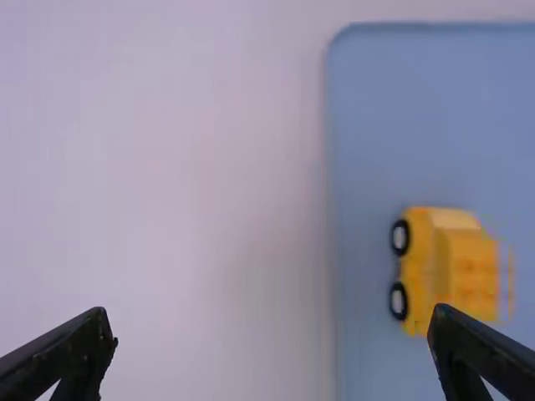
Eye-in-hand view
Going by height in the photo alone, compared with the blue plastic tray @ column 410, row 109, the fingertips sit lower.
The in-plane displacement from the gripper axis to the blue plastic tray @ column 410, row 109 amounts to 4.6 inches to the right and 1.0 inches up.
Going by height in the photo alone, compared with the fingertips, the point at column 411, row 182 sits higher.
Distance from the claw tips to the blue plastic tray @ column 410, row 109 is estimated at 9.6 inches.
